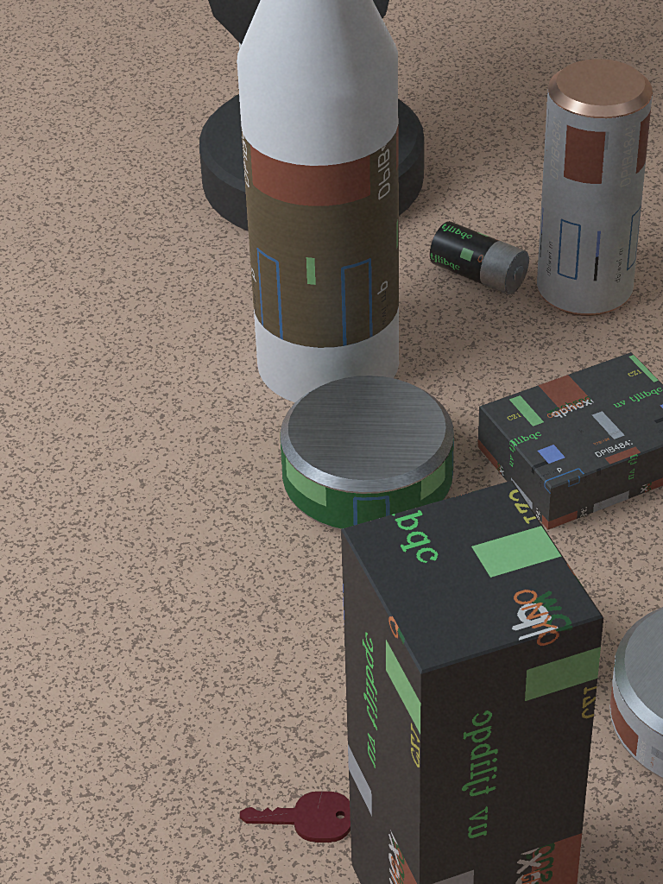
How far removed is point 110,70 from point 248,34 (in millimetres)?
381

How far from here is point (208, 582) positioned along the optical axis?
2.988 feet

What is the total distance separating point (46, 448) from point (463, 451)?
8.38 inches

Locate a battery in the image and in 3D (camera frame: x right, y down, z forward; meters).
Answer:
(479,257), at (0.082, -0.102, 1.060)

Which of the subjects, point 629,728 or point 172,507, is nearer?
point 629,728

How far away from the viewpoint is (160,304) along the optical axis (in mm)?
1071

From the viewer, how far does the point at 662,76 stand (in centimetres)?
123.5

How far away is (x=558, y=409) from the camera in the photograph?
3.125 feet

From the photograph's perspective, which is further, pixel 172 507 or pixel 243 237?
pixel 243 237

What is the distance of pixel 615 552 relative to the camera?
918 mm

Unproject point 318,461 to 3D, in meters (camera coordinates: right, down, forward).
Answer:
(-0.006, 0.009, 0.920)

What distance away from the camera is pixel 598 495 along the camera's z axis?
0.932 m

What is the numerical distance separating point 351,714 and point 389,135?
318 millimetres

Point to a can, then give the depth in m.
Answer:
(365, 451), 0.924 m

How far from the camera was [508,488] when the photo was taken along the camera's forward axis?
0.671 metres

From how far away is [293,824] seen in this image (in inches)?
31.64

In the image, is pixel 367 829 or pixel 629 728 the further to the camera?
pixel 629 728

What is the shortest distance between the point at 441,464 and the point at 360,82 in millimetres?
184

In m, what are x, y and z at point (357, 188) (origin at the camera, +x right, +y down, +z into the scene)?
(0.013, -0.121, 0.916)
